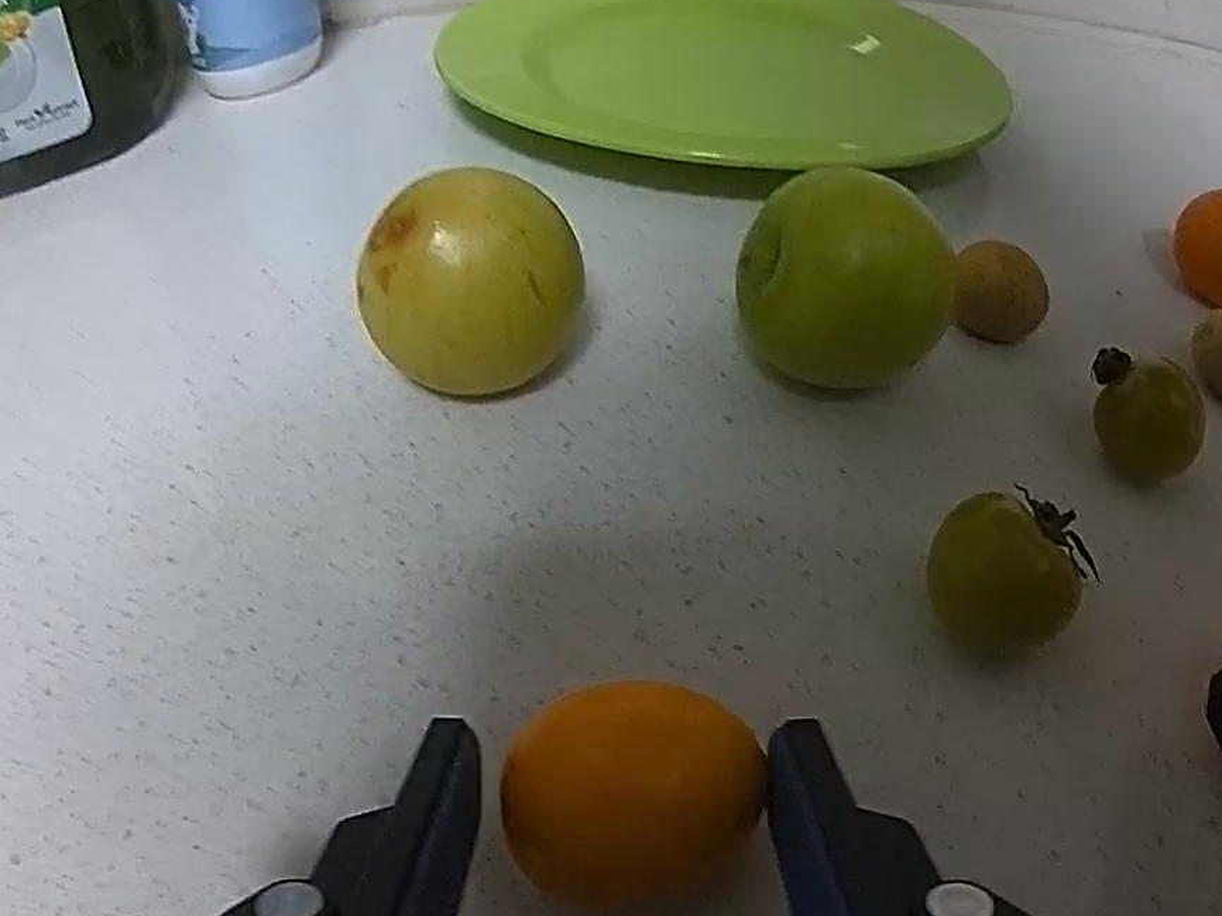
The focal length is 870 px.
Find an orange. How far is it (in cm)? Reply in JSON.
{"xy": [628, 788], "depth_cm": 10.7}
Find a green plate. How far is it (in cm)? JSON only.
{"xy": [683, 62], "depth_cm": 31.4}
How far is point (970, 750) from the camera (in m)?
0.142
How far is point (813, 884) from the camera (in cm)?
9.0
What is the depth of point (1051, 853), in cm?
12.9
